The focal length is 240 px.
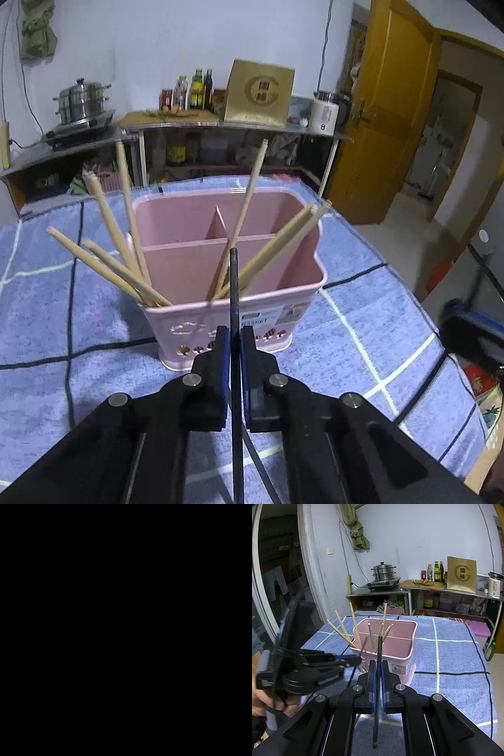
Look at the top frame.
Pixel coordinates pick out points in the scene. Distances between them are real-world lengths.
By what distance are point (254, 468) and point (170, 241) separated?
230mm

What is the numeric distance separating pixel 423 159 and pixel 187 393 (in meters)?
4.01

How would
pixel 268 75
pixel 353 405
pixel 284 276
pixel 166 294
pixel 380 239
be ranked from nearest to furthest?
1. pixel 353 405
2. pixel 166 294
3. pixel 284 276
4. pixel 268 75
5. pixel 380 239

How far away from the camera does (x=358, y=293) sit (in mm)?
326

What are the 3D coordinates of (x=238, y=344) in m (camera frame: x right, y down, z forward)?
(-0.006, 0.045, 0.111)

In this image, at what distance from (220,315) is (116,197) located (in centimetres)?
37.0

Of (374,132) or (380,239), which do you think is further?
(380,239)

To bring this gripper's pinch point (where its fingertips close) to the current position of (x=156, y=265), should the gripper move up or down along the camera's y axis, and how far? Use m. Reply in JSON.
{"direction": "up", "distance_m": 0.035}

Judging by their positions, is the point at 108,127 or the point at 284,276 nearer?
the point at 284,276

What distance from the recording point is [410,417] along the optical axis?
0.621ft

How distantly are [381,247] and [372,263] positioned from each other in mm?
1552

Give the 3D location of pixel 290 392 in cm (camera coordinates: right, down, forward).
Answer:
(1.4, 4.7, 6.9)

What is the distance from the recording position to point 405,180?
9.213 ft

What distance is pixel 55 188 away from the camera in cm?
87.5

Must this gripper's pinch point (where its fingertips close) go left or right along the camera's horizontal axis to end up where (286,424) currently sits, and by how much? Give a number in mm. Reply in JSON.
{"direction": "right", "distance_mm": 20}

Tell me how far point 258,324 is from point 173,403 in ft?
0.45

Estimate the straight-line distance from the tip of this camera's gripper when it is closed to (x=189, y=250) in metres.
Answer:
0.08

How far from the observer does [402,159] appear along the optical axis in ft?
5.03

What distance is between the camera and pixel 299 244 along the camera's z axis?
214 mm

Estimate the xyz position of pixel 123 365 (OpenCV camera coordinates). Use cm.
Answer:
(-13.1, 11.4, 19.8)

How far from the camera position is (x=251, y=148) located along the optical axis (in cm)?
140.3

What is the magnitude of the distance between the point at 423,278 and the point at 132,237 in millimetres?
2024

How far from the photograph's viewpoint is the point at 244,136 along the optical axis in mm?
1354

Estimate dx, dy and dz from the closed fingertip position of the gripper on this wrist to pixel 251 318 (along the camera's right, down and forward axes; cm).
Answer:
(0.8, 0.7, 5.6)

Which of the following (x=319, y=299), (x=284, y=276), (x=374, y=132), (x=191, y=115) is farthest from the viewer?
(x=374, y=132)

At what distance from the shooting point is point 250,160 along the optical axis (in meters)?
1.43

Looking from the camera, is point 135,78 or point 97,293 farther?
point 135,78
